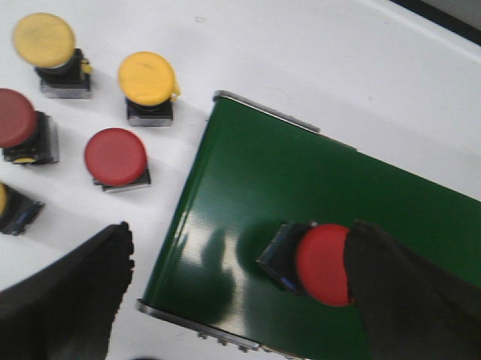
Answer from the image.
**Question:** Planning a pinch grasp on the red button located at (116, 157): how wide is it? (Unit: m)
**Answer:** 0.037

